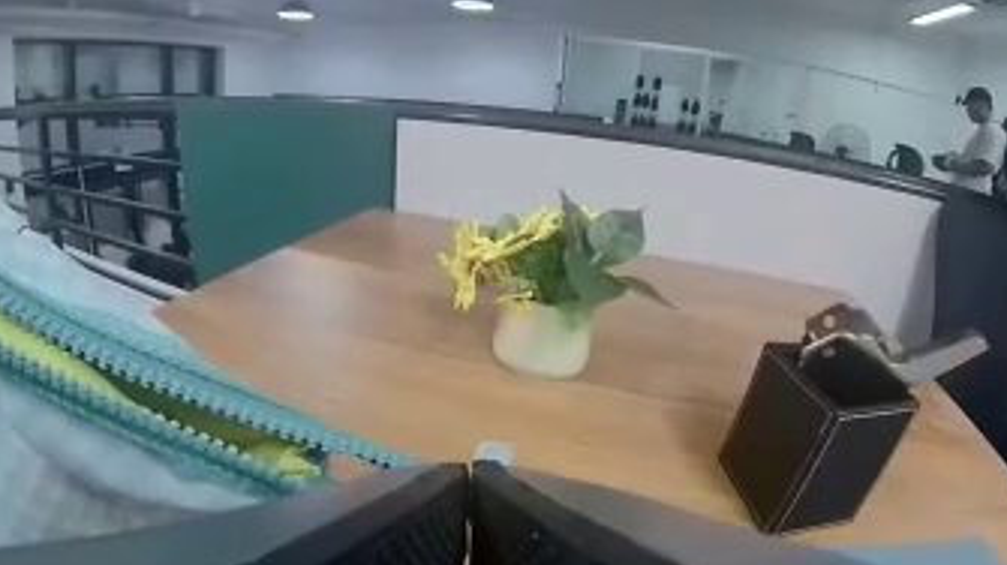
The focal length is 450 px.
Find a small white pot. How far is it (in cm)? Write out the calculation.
Pixel: (539, 341)
Edges: (494, 335), (586, 346)
Size in pixels = √((586 - 494)² + (346 - 335)²) = 93 px
Physical size ≈ 9.3 cm
Depth = focal length × physical size / size in pixels = 450 × 9.3 / 93 = 45.0 cm
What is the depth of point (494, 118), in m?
0.89
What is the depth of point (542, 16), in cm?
507.5
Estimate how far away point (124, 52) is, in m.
3.96
